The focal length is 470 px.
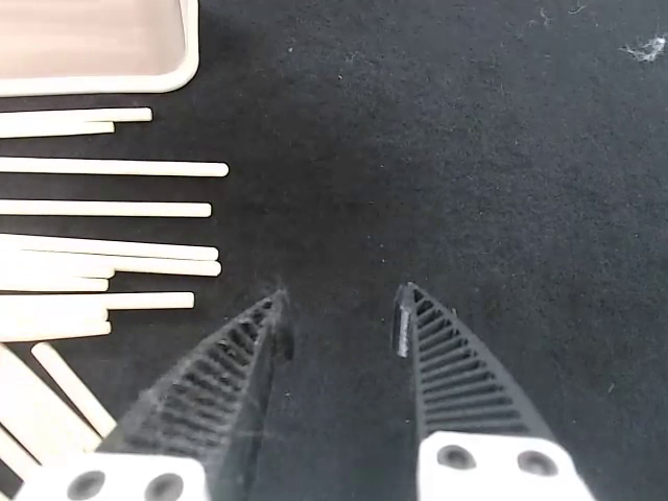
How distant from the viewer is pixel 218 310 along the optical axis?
0.594 feet

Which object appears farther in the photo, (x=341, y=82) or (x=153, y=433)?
(x=341, y=82)

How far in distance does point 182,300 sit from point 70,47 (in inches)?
4.57

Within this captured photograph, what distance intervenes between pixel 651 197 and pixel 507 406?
0.573 feet

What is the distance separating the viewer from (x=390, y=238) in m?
0.20

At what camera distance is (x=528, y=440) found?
8.0 centimetres

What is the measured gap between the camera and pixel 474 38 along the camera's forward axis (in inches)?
9.54

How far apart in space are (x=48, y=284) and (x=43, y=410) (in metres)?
0.05

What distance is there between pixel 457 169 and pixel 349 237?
0.06m

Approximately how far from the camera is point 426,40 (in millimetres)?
239

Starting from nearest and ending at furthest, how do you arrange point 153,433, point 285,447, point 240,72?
point 153,433
point 285,447
point 240,72

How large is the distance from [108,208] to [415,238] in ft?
0.41

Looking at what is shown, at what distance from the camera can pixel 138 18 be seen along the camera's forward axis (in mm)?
191

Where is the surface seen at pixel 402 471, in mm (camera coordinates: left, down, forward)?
(-26, 79, 166)

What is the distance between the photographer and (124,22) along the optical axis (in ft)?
0.62

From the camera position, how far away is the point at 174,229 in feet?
0.63

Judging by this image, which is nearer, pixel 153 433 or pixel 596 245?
pixel 153 433

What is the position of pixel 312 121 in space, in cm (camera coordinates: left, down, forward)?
(0.7, -5.6, 21.6)

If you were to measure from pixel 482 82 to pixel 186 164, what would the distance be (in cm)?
14.6

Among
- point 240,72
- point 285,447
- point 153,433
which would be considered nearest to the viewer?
point 153,433

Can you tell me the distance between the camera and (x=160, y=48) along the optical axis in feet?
0.67

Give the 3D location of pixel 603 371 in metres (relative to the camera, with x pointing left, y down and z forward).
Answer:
(-0.107, 0.049, 0.185)

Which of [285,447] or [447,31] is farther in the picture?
[447,31]
